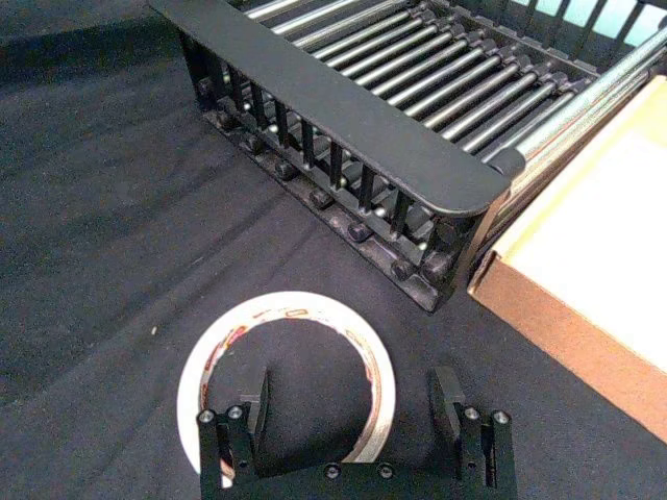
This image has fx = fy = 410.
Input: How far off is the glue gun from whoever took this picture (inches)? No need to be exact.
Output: There isn't a glue gun in this view.
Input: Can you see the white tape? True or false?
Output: true
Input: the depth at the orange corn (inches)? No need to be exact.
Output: I can't spot any orange corn.
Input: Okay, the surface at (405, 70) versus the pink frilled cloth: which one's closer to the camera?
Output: I'd need a view that shows the pink frilled cloth, and this one doesn't.
